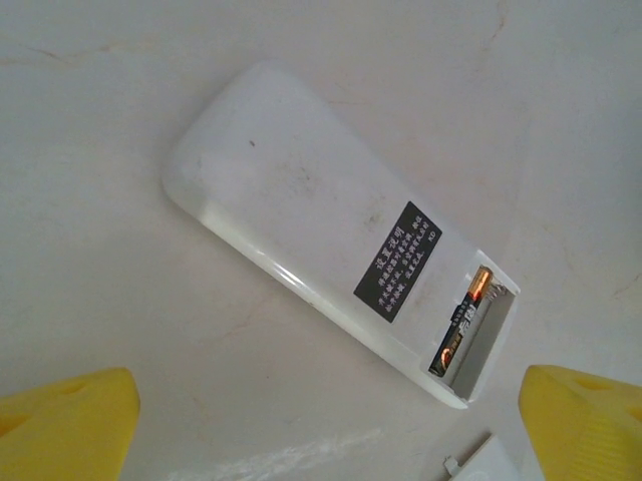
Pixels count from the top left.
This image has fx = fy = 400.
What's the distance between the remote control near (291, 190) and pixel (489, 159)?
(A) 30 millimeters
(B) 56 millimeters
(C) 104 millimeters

(C) 104 millimeters

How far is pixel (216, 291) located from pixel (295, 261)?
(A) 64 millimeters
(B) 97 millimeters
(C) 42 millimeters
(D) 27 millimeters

(D) 27 millimeters

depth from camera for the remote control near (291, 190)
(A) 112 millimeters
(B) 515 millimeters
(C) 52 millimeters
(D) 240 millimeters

(A) 112 millimeters

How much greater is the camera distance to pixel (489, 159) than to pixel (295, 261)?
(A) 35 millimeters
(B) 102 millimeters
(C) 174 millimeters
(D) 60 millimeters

(D) 60 millimeters

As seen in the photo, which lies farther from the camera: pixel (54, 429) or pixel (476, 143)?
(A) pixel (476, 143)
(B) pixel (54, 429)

(A) pixel (476, 143)

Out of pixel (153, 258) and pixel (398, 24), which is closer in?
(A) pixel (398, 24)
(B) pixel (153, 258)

(B) pixel (153, 258)

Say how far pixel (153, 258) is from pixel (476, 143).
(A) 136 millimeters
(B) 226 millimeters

(A) 136 millimeters

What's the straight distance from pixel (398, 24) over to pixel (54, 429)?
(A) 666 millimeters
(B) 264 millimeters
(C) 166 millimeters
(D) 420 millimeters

(C) 166 millimeters

